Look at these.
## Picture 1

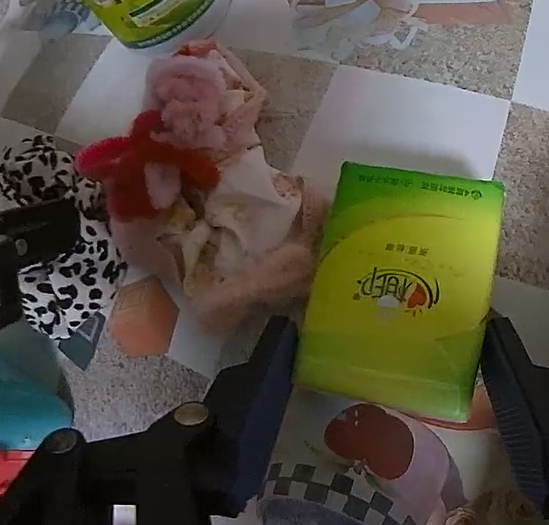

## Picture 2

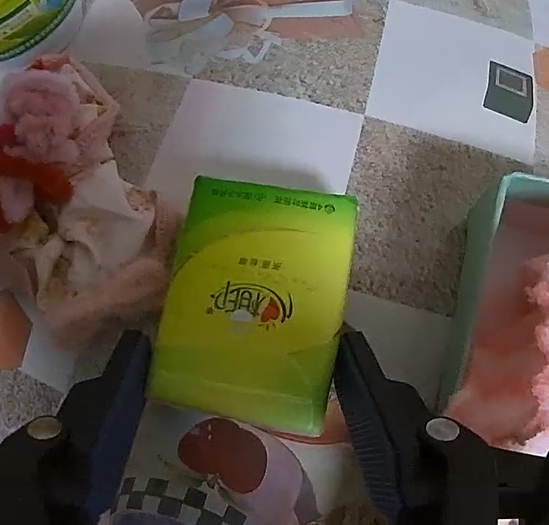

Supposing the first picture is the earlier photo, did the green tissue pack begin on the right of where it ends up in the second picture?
yes
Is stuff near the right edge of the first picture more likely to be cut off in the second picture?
no
